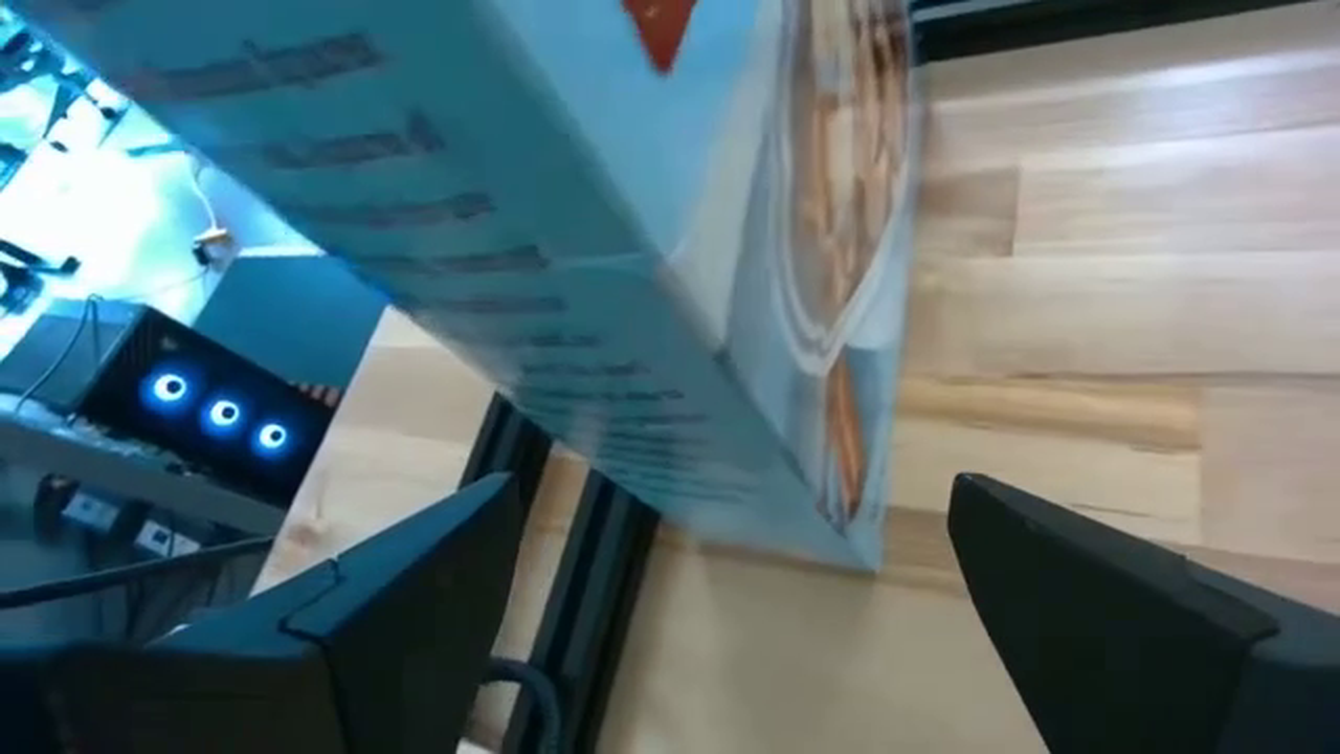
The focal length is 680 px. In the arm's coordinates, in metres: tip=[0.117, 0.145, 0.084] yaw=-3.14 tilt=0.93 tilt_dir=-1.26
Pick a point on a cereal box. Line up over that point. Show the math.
Cereal box: pixel (691, 273)
Spot straight below the gripper: (851, 616)
Offset right in the image ≈ 0.006 m, after correcting for the viewing angle (in raw pixels, the point is left of the landing spot)
Offset up in the image ≈ 0.019 m
Image right, in the arm's axes = (cos(yaw), sin(yaw)) = (cos(-3.14), sin(-3.14)) = (-1.000, -0.002)
Image up, in the arm's axes = (-sin(yaw), cos(yaw)) = (0.002, -1.000)
Move = offset right × image right + offset up × image up = 0.006 × (-1.000, -0.002) + 0.019 × (0.002, -1.000) = (-0.006, -0.019) m
Target = tip + move = (0.117, 0.145) + (-0.006, -0.019) = (0.111, 0.126) m
Length of the move = √((-0.006)² + (-0.019)²) = 0.01992 m
Lined up already (within 0.02 m)? 0.01992 < 0.02, so yes
